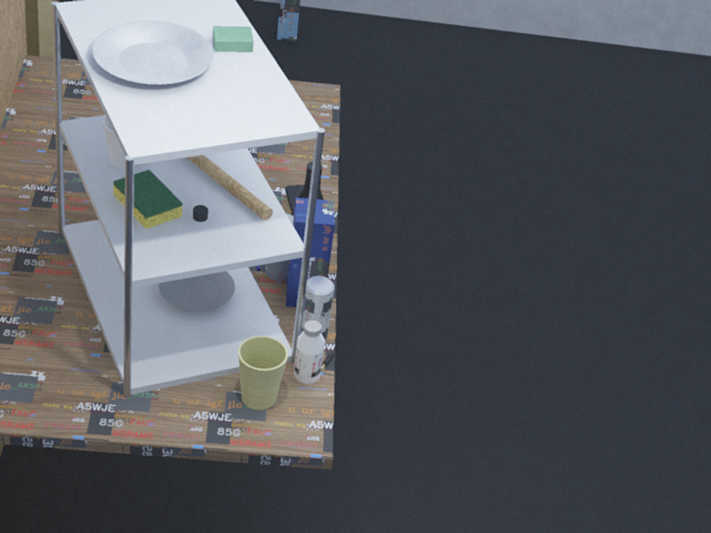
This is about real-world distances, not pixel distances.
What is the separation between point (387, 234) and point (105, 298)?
5.607 feet

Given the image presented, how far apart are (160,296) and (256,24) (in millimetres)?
2616

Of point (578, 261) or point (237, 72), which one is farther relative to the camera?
point (578, 261)

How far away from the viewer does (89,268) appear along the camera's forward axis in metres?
2.69

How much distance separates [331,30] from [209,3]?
263.4 centimetres

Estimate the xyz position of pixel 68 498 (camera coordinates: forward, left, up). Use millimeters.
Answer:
(3318, 679, -551)

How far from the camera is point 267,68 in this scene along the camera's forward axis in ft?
7.78

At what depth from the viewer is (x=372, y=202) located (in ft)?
14.26

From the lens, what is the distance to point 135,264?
91.70 inches

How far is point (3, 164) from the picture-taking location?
9.619 ft

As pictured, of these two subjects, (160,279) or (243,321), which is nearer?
(160,279)

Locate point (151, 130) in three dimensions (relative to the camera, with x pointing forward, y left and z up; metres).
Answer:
(2.197, 0.320, 0.214)

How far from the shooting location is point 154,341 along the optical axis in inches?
100.52

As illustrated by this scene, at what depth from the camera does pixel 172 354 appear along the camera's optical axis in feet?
8.31

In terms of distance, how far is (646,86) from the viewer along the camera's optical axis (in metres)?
5.06

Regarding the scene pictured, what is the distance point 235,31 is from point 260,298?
0.54m

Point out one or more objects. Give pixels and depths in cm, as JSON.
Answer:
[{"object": "box", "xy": [233, 39], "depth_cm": 238.9}]

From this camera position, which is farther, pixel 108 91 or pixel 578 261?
pixel 578 261
